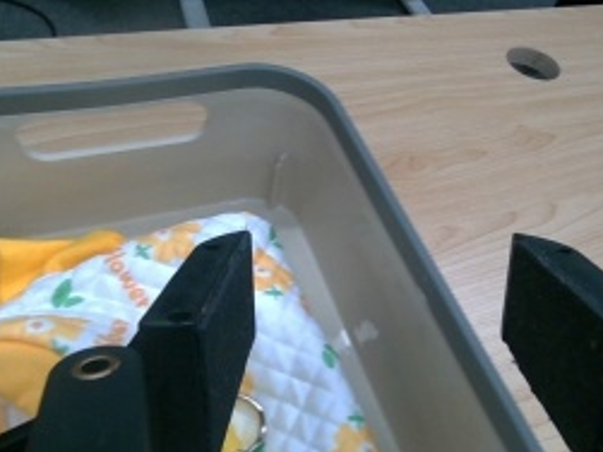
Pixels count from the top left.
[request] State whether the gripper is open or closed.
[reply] Open
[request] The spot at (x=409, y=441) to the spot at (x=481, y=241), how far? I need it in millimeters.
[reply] 144 mm.
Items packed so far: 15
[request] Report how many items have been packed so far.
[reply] So far, 15 items have been packed.
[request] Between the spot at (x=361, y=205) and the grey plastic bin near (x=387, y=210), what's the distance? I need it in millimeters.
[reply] 21 mm.
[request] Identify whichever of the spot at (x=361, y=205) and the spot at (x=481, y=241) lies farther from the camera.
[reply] The spot at (x=481, y=241).
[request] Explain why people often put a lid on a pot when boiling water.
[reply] A lid traps heat and steam, so the water boils faster and uses less energy.
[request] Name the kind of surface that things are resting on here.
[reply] A light wood-grain tabletop
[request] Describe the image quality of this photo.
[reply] The photo is somewhat soft and low in resolution, but the main things are still easy to make out.
